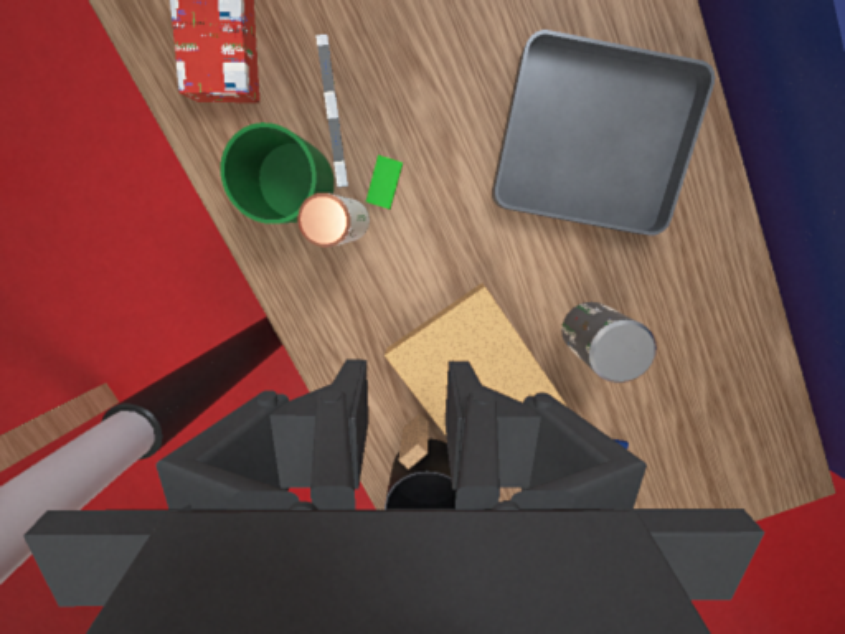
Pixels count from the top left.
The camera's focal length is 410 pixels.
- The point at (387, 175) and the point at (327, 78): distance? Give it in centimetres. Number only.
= 13.3
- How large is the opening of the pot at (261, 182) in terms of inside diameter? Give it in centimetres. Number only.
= 9.4
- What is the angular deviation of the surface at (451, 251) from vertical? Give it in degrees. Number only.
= 90
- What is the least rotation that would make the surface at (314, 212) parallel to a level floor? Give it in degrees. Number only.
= 1
